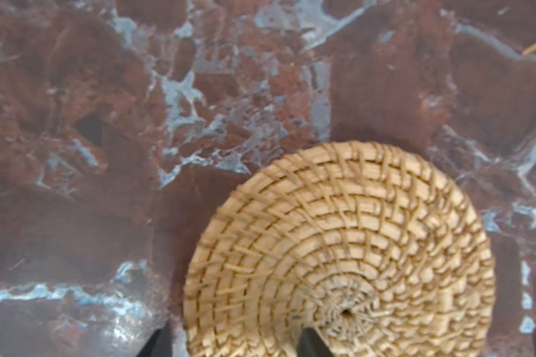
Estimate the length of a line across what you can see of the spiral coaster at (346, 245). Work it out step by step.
Physical size ≈ 10.3 cm
Opposite edges: (184, 291), (494, 285)
Size in pixels = sqrt((494 - 184)^2 + (291 - 285)^2) = 310 px
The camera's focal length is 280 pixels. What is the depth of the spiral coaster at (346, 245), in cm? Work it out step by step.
Distance = focal length * physical size / size in pixels = 280 * 10.3 / 310 = 9.3 cm
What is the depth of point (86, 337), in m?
0.10
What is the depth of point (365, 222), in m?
0.09
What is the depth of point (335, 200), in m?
0.09
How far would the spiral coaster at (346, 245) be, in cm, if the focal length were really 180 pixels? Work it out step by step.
Distance = focal length * physical size / size in pixels = 180 * 10.3 / 310 = 6.0 cm
